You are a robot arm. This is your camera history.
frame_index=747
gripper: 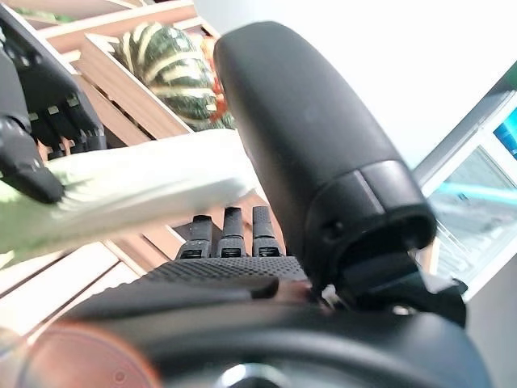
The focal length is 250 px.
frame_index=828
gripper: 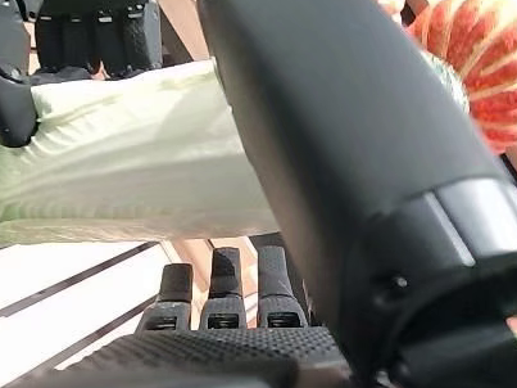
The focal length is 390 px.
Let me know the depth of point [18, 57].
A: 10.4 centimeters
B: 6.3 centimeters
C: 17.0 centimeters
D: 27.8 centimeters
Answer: C
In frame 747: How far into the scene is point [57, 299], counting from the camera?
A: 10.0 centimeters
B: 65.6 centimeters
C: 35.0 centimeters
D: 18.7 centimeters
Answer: C
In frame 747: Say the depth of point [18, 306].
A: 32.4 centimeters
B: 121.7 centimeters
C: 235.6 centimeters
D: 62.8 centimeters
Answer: A
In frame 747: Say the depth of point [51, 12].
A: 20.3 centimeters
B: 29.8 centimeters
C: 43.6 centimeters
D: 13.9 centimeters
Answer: C
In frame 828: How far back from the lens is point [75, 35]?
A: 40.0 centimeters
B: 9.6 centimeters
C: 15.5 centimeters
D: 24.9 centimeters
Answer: D
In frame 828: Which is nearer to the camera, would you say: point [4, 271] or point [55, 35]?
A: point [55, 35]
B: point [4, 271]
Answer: A
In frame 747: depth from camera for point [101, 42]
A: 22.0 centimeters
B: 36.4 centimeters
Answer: B
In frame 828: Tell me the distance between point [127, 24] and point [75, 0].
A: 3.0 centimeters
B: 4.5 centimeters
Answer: A
